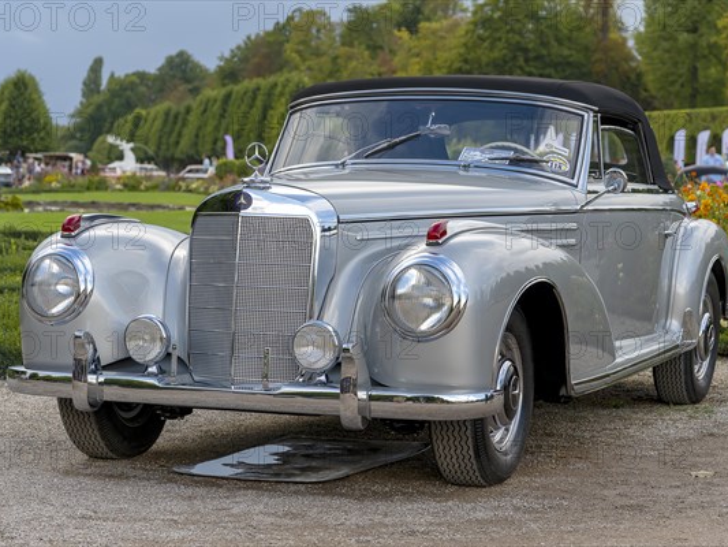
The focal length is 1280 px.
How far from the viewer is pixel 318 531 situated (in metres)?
4.86

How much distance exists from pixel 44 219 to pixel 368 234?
14.7m

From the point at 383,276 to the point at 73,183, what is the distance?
37.7m

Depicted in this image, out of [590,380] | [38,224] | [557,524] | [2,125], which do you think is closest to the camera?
[557,524]

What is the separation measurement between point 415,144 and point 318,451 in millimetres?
1717

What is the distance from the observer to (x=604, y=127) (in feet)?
24.3

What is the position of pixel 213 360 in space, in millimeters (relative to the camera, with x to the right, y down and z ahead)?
(-659, 380, 5614)

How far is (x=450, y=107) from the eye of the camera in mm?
6882

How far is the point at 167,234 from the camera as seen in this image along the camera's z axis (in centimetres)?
615

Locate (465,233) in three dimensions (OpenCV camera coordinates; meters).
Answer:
(0.43, -0.17, 5.45)

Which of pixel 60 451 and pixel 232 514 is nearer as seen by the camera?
pixel 232 514

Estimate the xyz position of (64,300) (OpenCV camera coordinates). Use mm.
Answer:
(-1351, 120, 5787)

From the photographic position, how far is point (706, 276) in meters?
8.00

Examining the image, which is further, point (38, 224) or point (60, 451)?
point (38, 224)

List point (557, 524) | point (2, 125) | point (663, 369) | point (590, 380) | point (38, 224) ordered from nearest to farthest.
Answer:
point (557, 524) < point (590, 380) < point (663, 369) < point (38, 224) < point (2, 125)

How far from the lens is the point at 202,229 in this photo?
18.6ft

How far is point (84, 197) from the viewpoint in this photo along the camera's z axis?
3354 centimetres

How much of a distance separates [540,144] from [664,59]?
60.5m

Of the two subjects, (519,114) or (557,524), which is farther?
(519,114)

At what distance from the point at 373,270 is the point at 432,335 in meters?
0.47

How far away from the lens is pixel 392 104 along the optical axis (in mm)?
6996

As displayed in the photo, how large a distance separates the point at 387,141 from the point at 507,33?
184ft

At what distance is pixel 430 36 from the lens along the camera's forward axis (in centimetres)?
7631
